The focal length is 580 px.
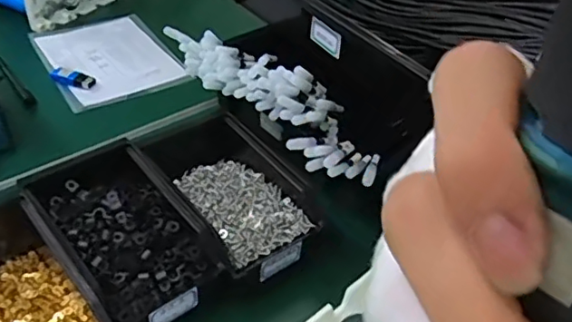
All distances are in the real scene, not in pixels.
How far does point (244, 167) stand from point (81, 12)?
0.503m

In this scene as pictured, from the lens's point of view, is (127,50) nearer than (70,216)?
No

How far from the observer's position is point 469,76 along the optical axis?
0.116m

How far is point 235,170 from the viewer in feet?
1.920

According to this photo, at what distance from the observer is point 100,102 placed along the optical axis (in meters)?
0.728

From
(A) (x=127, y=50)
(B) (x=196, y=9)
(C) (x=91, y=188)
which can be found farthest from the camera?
(B) (x=196, y=9)

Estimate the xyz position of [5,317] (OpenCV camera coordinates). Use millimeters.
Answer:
(-225, 125, 476)

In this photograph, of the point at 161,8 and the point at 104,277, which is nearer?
the point at 104,277

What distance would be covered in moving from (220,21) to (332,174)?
763mm

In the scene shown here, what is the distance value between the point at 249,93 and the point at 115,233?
18.1 centimetres

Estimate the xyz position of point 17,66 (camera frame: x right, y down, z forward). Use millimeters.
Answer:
(-372, -131, 801)

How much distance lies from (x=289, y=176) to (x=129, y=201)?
5.73 inches

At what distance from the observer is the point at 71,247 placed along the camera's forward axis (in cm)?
46.4

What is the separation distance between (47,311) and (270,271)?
0.185 m

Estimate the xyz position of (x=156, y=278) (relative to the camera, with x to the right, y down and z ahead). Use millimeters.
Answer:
(-107, 96, 485)

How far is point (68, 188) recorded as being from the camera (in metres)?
0.528

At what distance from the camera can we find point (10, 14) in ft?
2.957

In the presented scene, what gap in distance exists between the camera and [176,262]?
495 mm

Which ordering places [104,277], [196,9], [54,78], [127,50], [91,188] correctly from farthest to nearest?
1. [196,9]
2. [127,50]
3. [54,78]
4. [91,188]
5. [104,277]

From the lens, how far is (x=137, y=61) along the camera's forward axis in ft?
2.655

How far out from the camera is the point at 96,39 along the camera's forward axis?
85.3 cm

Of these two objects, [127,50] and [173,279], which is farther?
[127,50]

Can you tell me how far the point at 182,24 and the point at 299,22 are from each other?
59.5cm
